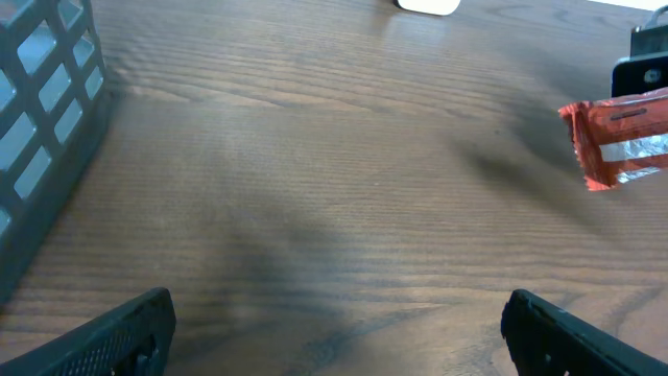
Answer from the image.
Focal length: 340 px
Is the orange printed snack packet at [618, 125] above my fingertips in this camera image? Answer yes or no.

Yes.

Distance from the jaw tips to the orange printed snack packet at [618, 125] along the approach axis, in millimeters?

The orange printed snack packet at [618, 125]: 110 millimeters.

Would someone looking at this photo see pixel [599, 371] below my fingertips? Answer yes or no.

Yes.

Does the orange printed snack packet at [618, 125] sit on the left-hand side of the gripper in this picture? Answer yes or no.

no

